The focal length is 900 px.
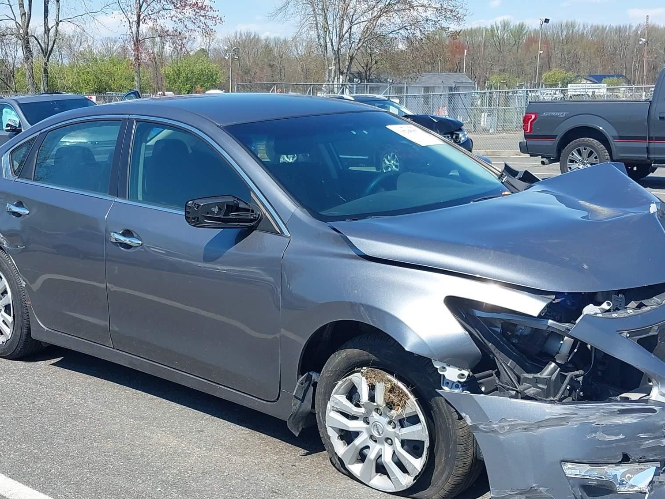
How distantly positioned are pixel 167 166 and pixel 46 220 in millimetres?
1043

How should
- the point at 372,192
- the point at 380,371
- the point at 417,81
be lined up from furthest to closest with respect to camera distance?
the point at 417,81 → the point at 372,192 → the point at 380,371

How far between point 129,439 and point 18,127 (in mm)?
11340

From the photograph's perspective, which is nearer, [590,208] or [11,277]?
[590,208]

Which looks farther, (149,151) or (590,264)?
(149,151)

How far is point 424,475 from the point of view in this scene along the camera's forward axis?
3.86 metres

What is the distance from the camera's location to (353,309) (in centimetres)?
388

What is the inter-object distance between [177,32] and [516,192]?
27330 mm

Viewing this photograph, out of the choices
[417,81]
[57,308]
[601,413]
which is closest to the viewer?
[601,413]

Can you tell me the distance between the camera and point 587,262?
12.0 feet

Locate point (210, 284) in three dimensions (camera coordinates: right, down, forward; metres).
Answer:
(-0.61, 0.17, 4.50)

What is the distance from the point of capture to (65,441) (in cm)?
472

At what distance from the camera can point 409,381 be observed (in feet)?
12.3

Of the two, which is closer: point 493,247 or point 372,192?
point 493,247

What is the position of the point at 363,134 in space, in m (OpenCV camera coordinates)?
(0.17, -0.65, 5.10)

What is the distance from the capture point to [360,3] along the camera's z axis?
38.1m

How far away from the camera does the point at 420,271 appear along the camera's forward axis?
3.77 metres

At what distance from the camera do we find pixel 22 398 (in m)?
5.39

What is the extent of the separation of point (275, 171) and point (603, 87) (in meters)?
25.2

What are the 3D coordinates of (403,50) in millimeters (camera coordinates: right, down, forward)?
(3093, -8637, 39739)

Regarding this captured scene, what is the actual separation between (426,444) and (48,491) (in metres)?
1.77

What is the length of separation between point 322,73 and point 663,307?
4585 cm

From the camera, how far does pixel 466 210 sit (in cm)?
439
